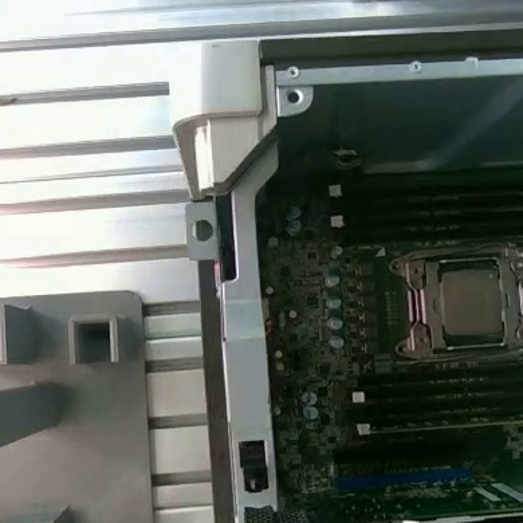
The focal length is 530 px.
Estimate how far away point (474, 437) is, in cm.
35.7
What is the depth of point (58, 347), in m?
0.366
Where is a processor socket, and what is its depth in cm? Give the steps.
Location: (468, 294)
Endpoints: (463, 249), (470, 356)
Apparent size = √((470 - 463)² + (356 - 249)²) = 107 px
Physical size ≈ 7.3 cm
Depth = focal length · physical size / apparent size = 530 · 7.3 / 107 = 36.2 cm
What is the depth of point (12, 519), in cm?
35.2
